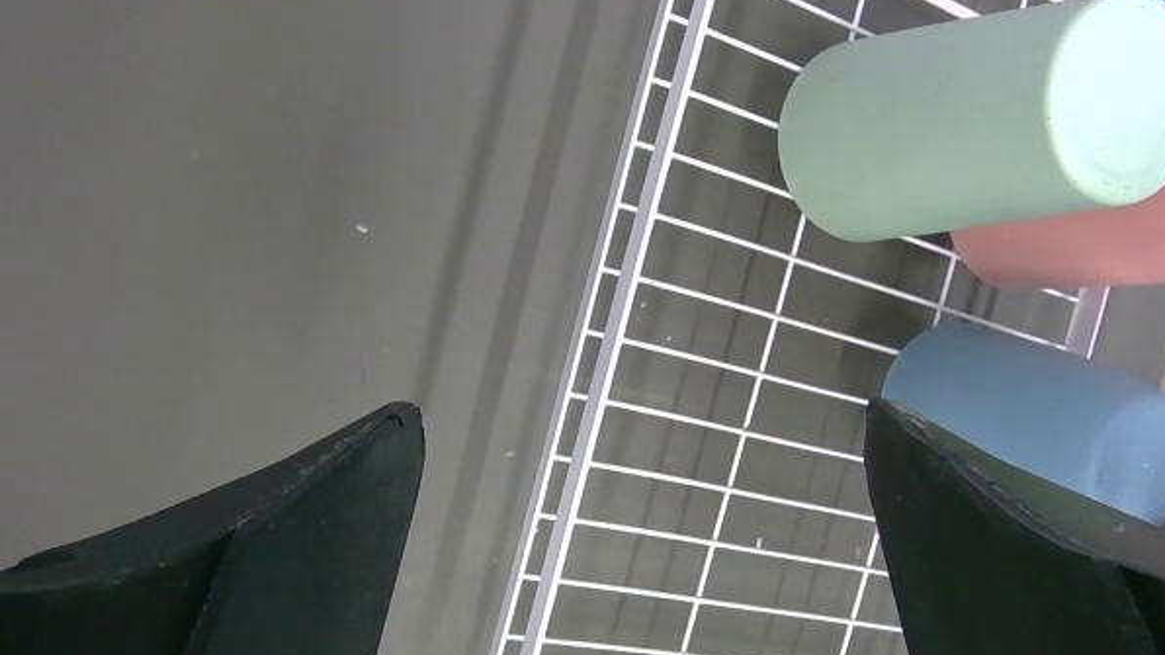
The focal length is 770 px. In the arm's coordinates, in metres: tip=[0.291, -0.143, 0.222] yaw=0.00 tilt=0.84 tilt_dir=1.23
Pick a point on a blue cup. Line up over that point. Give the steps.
Blue cup: at (1076, 423)
Going straight down, the gripper lands at: (489, 327)
Offset right in the image ≈ 0.185 m
Offset up in the image ≈ -0.030 m
Image right, in the arm's axes = (cos(yaw), sin(yaw)) = (cos(0.00), sin(0.00)) = (1.000, 0.000)
Image up, in the arm's axes = (-sin(yaw), cos(yaw)) = (0.000, 1.000)
Move = offset right × image right + offset up × image up = 0.185 × (1.000, 0.000) + (-0.030) × (0.000, 1.000) = (0.185, -0.030) m
Goal = tip + move = (0.291, -0.143) + (0.185, -0.030) = (0.476, -0.173) m
Length of the move = √(0.185² + (-0.030)²) = 0.187 m
Lined up before the move (within 0.02 m)? 0.187 ≥ 0.02, so no
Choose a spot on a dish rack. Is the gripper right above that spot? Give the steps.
Dish rack: at (700, 634)
Going straight down, the gripper lands at: (489, 327)
Offset right in the image ≈ 0.104 m
Offset up in the image ≈ -0.165 m
Image right, in the arm's axes = (cos(yaw), sin(yaw)) = (cos(0.00), sin(0.00)) = (1.000, 0.000)
Image up, in the arm's axes = (-sin(yaw), cos(yaw)) = (0.000, 1.000)
Move = offset right × image right + offset up × image up = 0.104 × (1.000, 0.000) + (-0.165) × (0.000, 1.000) = (0.104, -0.165) m
Goal = tip + move = (0.291, -0.143) + (0.104, -0.165) = (0.395, -0.308) m
Length of the move = √(0.104² + (-0.165)²) = 0.195 m
Lined up (within 0.02 m)? 0.195 ≥ 0.02, so no
